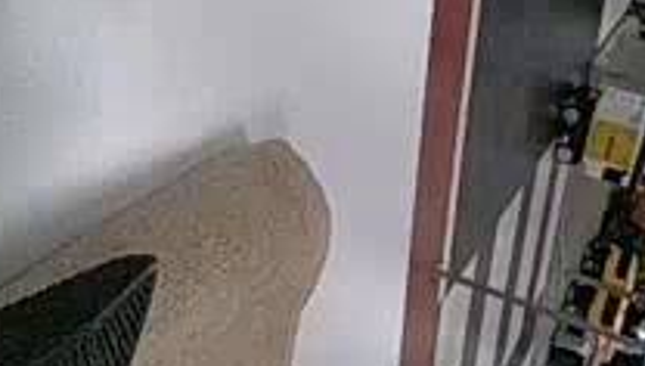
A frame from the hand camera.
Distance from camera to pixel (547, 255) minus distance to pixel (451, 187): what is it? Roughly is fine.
3.1 meters
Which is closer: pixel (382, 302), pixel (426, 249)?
Pixel (382, 302)
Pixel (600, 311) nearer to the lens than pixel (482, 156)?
No
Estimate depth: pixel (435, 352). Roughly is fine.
4.1 meters
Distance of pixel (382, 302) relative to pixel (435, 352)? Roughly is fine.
3.8 meters
